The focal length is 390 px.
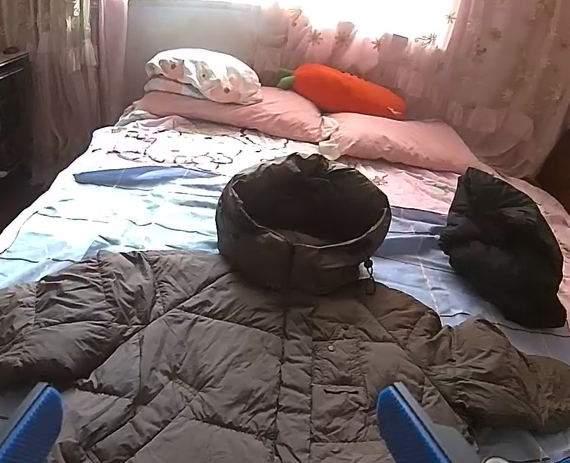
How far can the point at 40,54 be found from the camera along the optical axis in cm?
155.7

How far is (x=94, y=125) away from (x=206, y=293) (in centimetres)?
161.3

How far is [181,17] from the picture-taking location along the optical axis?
1.679m

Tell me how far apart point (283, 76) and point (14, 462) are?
1.887m

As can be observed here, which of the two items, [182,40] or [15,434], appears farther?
[182,40]

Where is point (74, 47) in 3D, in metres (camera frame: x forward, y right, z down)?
(1.548, -0.974, -0.942)

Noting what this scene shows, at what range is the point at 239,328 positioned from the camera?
0.627m

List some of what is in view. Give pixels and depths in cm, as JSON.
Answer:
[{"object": "large brown hooded puffer jacket", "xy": [231, 411], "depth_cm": 49.8}, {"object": "bed", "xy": [105, 204], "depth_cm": 91.3}]

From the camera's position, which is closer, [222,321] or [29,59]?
[222,321]

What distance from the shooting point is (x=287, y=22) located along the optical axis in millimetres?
1684

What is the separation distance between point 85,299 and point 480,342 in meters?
0.715

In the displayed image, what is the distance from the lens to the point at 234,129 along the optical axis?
4.934ft

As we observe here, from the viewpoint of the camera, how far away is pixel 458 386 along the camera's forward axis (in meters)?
0.596

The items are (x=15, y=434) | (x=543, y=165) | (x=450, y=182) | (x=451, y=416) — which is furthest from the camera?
(x=543, y=165)

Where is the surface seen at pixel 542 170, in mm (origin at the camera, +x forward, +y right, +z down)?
(2055, 1655, -426)

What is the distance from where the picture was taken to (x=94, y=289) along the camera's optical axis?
0.578 m

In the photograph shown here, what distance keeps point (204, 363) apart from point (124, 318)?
149mm

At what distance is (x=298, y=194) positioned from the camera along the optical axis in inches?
33.58
